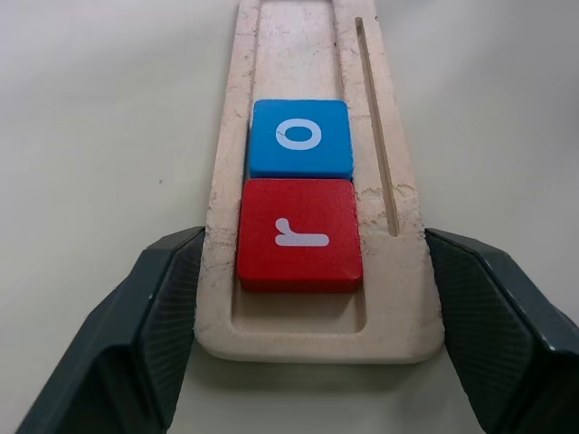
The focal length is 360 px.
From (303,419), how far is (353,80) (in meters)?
0.115

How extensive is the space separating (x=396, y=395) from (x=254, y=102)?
97mm

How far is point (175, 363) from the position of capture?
2.81 inches

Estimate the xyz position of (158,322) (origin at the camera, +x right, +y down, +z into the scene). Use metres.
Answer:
(-0.024, 0.019, 0.065)

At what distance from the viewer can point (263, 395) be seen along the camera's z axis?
0.088 metres

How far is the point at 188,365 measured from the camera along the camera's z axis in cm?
9.0

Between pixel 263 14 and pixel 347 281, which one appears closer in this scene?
pixel 347 281

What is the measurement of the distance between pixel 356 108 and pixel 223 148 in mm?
50

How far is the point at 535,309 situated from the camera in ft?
0.202

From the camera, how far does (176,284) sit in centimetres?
7.3

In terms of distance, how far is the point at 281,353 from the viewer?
84 millimetres

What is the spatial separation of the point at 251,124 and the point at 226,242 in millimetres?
49

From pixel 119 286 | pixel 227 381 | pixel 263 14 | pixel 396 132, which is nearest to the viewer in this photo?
pixel 119 286

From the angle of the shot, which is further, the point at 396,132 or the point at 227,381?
the point at 396,132

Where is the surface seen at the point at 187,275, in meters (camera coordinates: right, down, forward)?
(-0.023, 0.013, 0.081)

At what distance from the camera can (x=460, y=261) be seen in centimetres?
8.1

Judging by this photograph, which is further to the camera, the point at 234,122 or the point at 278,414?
the point at 234,122

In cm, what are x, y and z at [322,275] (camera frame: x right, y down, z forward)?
(0.8, 1.3, 8.5)

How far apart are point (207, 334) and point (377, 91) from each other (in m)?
0.101

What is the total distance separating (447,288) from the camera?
8.6cm

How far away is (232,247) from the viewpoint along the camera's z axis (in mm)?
96

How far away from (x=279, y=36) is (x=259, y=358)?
13.2cm

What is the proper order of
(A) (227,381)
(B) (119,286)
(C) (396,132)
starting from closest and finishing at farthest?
(B) (119,286) → (A) (227,381) → (C) (396,132)
